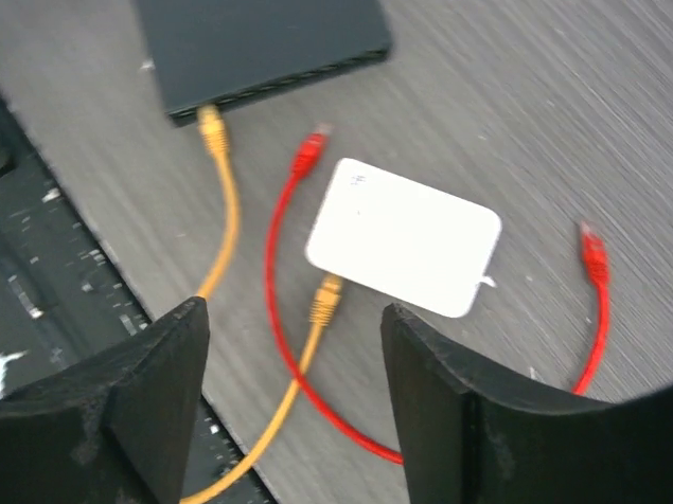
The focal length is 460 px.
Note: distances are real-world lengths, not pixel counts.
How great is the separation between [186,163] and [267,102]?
0.071m

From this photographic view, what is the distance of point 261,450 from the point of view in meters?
0.274

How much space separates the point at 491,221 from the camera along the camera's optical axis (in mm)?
278

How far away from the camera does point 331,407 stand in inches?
11.38

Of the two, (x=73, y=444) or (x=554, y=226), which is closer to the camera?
(x=73, y=444)

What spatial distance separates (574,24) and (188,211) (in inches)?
11.70

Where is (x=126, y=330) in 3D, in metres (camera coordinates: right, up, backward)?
(-0.138, -0.052, -0.291)

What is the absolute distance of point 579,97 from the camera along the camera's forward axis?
32.3cm

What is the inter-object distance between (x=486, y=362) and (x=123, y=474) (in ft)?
0.234

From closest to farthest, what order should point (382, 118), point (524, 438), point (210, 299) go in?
point (524, 438)
point (210, 299)
point (382, 118)

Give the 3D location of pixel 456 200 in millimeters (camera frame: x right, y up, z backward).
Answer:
(71, 31, -279)

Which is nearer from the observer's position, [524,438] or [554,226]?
[524,438]

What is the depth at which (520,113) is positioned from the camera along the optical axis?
1.049 feet

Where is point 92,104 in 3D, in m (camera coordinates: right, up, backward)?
(-0.174, 0.105, -0.313)

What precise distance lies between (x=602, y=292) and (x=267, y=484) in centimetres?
23.9

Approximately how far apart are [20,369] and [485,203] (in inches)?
12.77

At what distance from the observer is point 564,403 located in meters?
0.068

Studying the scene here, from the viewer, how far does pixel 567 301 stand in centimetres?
30.2

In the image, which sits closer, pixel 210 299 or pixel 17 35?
pixel 210 299

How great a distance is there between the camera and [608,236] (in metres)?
0.309

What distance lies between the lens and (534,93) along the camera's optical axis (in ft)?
1.057

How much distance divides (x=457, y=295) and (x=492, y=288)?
4.1cm

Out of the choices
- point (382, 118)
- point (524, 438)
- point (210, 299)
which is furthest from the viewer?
point (382, 118)
